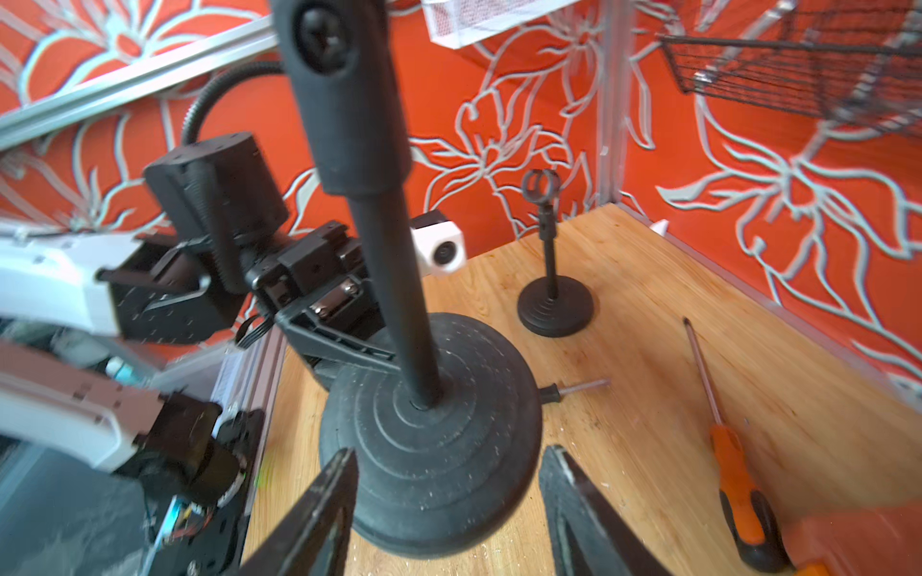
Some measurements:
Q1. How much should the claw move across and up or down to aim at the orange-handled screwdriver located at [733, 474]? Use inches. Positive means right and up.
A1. (10.0, -7.4)

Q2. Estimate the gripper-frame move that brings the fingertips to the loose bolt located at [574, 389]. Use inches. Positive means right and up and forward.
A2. (6.1, -8.3, 9.8)

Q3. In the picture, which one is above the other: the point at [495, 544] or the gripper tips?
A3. the gripper tips

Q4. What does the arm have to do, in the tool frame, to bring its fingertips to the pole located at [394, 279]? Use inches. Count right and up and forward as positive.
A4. (-0.7, 1.9, 0.7)

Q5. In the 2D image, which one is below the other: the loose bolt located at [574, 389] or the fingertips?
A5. the fingertips

